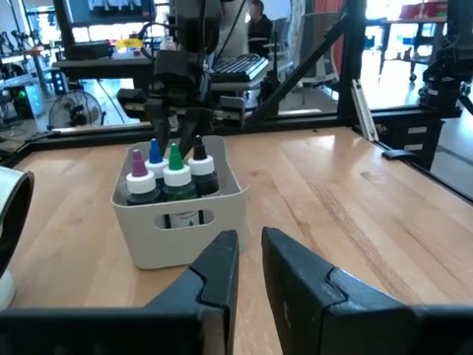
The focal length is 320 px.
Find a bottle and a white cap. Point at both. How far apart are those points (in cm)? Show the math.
Bottle: at (178, 188), depth ≈ 31.9 cm
White cap: at (141, 183), depth ≈ 30.8 cm
Offset in the image plane ≈ 3.5 cm
Depth offset = 31.9 - 30.8 = 1.1 cm
Total distance = √(offset in the image plane² + depth offset²) = √(3.5² + 1.1²) = 3.7 cm
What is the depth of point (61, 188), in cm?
54.0
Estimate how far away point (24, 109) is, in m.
4.19
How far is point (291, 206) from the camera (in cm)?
44.4
